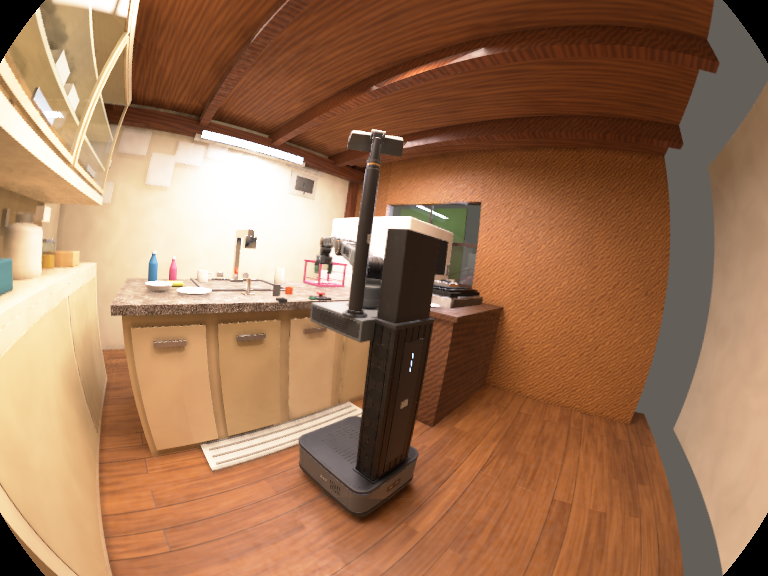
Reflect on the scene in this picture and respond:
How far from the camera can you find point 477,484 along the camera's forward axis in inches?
47.68

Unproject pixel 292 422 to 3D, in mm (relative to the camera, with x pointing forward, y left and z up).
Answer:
(1645, 642, -943)

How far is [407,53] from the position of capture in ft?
4.38

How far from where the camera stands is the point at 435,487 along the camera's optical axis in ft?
3.93

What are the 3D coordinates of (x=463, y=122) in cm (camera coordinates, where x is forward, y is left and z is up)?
(219.2, -77.4, 161.2)

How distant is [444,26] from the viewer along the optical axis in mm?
1018

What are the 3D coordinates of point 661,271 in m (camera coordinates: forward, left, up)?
(1.506, -2.539, 0.151)

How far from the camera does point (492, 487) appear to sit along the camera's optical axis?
1174 mm

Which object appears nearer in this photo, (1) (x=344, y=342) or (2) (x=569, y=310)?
(1) (x=344, y=342)

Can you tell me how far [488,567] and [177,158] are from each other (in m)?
4.00

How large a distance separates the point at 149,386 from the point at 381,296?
1258 millimetres

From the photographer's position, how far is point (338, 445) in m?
1.19

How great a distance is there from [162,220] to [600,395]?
15.801 ft

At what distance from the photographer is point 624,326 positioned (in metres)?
1.77

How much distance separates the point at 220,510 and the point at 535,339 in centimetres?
283.8

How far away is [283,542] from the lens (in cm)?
71.4

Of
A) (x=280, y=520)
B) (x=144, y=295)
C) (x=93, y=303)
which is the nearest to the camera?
(x=280, y=520)

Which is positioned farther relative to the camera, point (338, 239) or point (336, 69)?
point (336, 69)

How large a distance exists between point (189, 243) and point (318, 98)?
6.693ft

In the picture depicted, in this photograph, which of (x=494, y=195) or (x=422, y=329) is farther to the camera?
(x=494, y=195)

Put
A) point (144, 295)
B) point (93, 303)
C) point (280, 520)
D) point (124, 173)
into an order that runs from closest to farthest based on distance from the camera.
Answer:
point (280, 520) < point (144, 295) < point (93, 303) < point (124, 173)

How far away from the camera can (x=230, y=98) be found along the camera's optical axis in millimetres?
1864

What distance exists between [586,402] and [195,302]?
3235 mm
